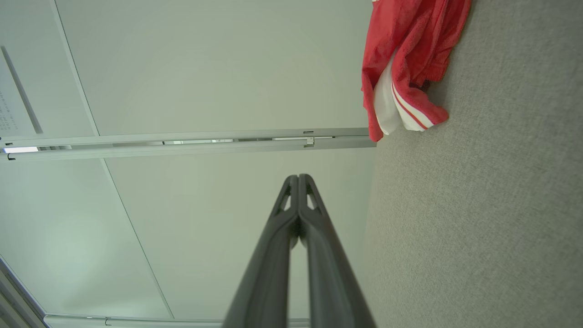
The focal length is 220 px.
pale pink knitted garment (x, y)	No pale pink knitted garment in view
can see the garment	Yes
